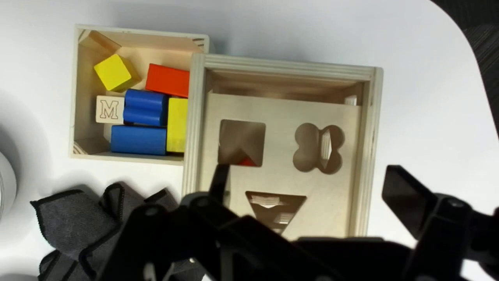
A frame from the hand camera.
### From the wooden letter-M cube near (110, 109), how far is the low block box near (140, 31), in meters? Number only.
0.091

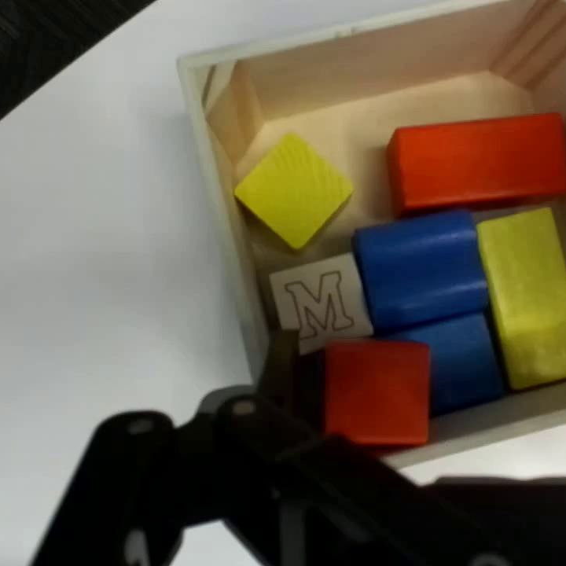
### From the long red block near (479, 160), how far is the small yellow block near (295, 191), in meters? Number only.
0.065

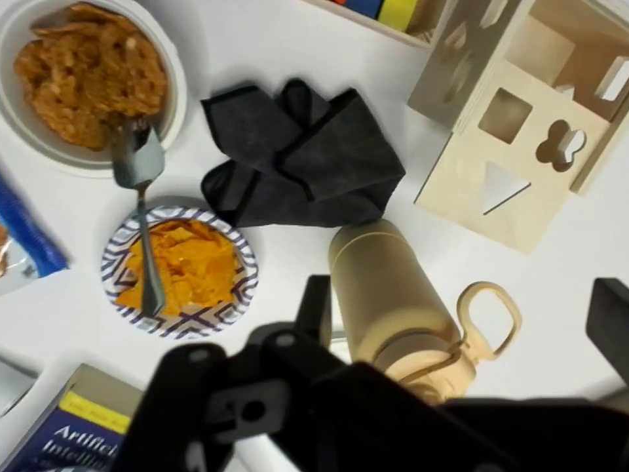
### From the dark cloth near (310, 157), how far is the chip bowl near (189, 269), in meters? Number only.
0.180

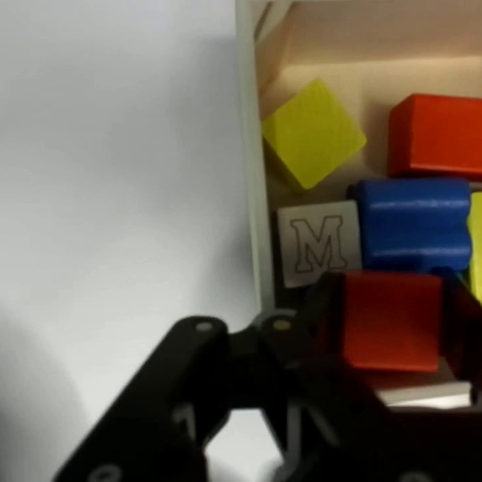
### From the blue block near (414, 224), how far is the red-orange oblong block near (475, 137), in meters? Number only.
0.042

